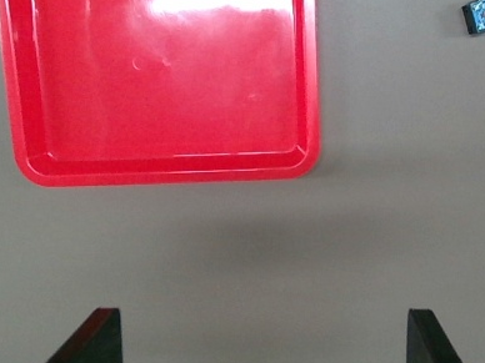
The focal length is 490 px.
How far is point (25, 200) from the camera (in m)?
0.56
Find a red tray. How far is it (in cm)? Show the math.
Pixel: (158, 49)
Endpoints: (4, 62), (315, 52)
Span in the image = √((315 - 4)² + (62 - 52)²) = 311 px
Real span ≈ 33.0 cm
Depth = focal length × real span / span in the image = 490 × 33.0 / 311 = 52.0 cm
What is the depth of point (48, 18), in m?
0.53
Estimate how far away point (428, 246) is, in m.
0.58
